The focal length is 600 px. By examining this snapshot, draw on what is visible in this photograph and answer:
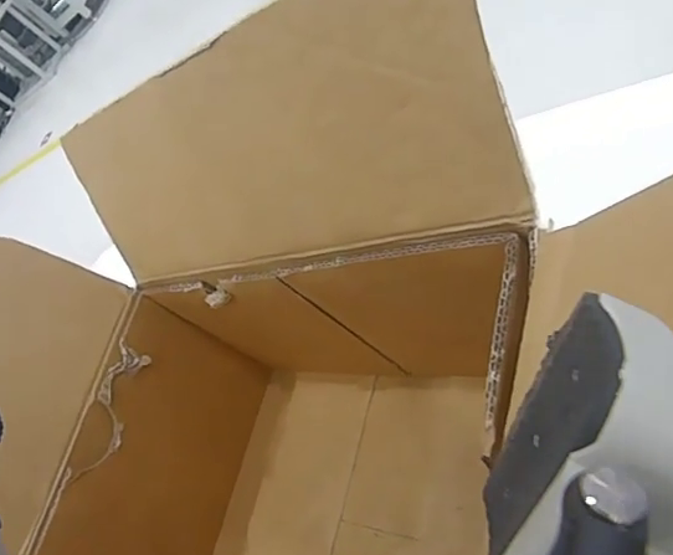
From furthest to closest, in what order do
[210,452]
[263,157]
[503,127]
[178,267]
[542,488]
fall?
[210,452] → [178,267] → [263,157] → [503,127] → [542,488]

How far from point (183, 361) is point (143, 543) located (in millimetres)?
140

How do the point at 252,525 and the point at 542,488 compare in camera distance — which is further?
the point at 252,525

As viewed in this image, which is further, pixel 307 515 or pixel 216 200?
pixel 307 515

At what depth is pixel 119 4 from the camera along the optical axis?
159.73 inches

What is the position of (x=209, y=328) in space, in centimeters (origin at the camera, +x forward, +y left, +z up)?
(45.6, 10.1, -3.8)

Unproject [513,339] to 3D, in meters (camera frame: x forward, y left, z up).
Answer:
(0.230, -0.065, -0.023)

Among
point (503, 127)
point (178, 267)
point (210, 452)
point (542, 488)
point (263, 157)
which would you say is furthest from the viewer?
point (210, 452)

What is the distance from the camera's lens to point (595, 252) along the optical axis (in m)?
0.206

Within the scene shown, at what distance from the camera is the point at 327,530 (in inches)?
16.54

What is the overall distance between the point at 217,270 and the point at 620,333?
309 millimetres

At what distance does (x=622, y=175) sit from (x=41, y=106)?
14.858 feet

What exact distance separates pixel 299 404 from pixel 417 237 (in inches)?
9.92

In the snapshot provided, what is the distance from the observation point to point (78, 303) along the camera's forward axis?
0.415m

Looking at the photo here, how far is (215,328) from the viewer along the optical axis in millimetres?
453

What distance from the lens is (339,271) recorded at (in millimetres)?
323

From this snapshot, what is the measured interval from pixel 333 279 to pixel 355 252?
3.1cm

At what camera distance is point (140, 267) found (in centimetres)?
42.3

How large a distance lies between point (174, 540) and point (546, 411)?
1.402 ft

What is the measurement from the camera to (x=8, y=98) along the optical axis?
461.6 cm

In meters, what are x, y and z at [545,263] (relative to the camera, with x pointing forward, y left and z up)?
(0.226, -0.075, 0.005)

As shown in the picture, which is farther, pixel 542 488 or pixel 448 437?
pixel 448 437

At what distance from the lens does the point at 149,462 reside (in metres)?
0.438
